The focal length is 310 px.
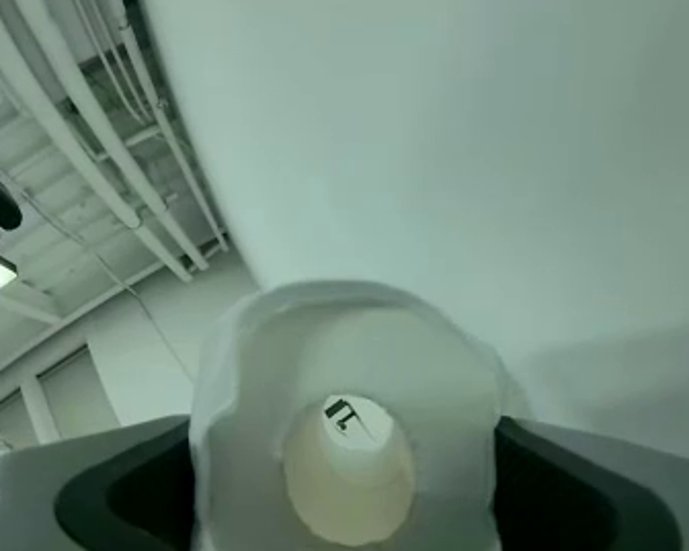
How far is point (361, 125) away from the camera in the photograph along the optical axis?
17.9 centimetres

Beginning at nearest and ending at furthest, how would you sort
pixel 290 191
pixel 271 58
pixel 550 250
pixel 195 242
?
pixel 550 250, pixel 271 58, pixel 290 191, pixel 195 242

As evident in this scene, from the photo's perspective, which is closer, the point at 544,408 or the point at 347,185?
the point at 544,408

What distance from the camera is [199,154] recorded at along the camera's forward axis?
1239 millimetres

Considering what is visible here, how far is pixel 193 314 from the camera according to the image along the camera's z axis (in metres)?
2.392

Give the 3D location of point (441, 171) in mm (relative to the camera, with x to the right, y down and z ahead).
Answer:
(48, -52, 143)

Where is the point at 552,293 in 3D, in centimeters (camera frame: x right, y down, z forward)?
(9.2, 0.9, 12.1)

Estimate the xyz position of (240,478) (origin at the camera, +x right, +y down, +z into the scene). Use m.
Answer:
(-0.030, 0.058, 0.078)

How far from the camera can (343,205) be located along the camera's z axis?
0.265 meters

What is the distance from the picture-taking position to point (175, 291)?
245.1 centimetres

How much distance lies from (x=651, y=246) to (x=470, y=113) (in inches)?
3.27

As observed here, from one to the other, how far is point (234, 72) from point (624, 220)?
1.323ft

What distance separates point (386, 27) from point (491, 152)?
76 mm

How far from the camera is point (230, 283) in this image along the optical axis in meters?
2.515

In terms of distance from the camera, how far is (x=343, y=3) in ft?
0.423

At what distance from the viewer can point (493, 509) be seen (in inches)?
3.25

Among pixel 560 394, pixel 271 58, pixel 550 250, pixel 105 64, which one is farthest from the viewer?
pixel 105 64

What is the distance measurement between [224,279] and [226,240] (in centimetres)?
33.5

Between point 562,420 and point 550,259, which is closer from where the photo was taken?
point 550,259

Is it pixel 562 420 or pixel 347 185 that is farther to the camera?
pixel 347 185

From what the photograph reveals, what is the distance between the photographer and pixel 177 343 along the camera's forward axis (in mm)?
2292

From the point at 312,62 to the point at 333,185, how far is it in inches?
4.00

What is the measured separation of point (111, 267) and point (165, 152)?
1.092 metres
